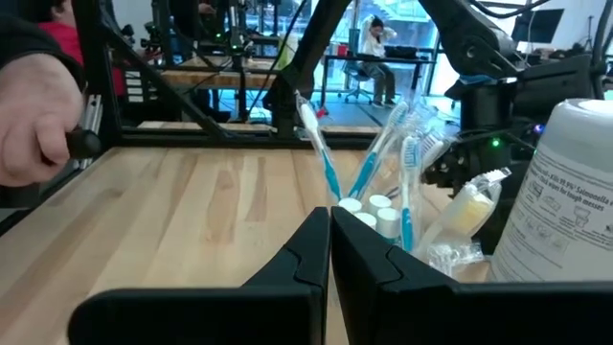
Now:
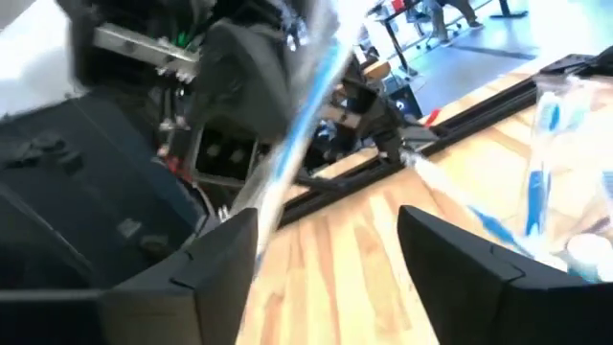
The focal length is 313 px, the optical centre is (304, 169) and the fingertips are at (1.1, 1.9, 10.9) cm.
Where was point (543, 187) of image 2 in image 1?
[373, 166]
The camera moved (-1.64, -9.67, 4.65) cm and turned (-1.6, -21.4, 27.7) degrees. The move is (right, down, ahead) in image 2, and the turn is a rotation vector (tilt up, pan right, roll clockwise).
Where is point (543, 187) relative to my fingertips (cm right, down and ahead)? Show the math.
Same point in image 1: (373, 166)
Lens distortion: small
With the camera's turn undone = (373, 166) rotated by (1.6, 21.4, -27.7) degrees = (495, 88)
Parallax in y = 88 - 187 = -99 px
Pixels from centre = 88 - 169 = -81 px
Depth = (focal length * move down - pixels from centre * move ahead) / parallax = (313 * (-9.67) - (-81) * 4.65) / (-99) = (-3026.71 - (-376.65)) / (-99) = -2650.06 / (-99) = 26.8 cm
Right of the camera ~ 20.8 cm
Down from the camera ~ 1.5 cm
Offset = (right, down, depth) - fingertips = (20.8, 1.5, 26.8) - (1.1, 1.9, 10.9) = (19.7, -0.4, 15.9) cm
Between the fingers? no
